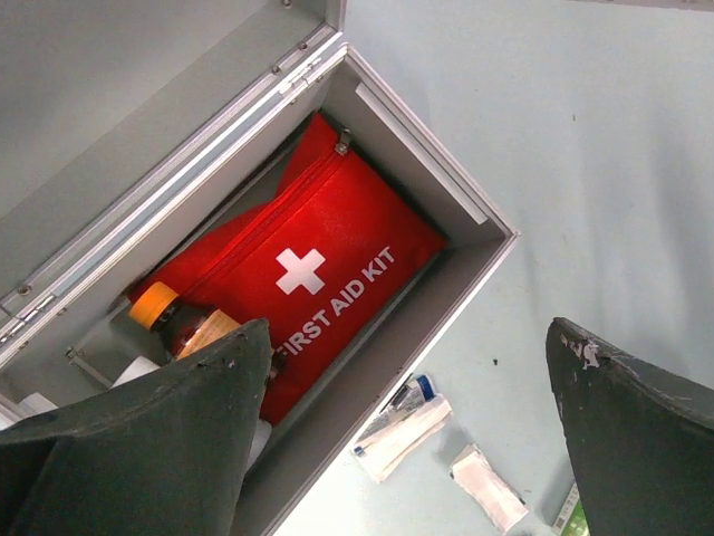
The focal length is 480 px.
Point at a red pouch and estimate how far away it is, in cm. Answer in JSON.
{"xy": [305, 265], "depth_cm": 33.2}
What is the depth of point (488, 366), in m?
0.425
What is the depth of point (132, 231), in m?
0.235
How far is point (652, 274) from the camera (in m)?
0.493
